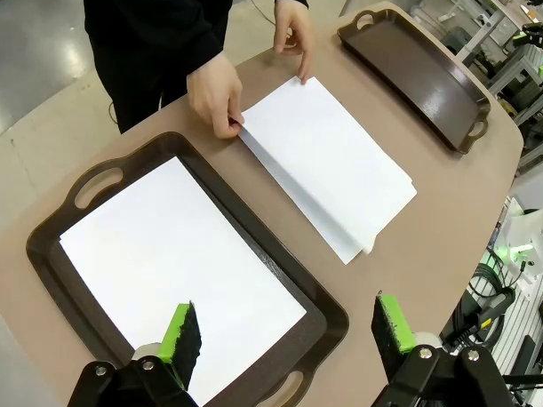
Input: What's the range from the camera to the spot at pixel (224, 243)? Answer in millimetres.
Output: 439 mm
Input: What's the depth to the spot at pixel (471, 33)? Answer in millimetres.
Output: 2664 mm
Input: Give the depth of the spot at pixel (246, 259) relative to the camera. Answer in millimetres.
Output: 438 mm
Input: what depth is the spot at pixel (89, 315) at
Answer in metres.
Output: 0.362 m
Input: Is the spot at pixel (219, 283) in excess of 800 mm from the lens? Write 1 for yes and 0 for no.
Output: 0
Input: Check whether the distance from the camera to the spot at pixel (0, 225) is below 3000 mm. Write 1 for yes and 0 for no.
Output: 1
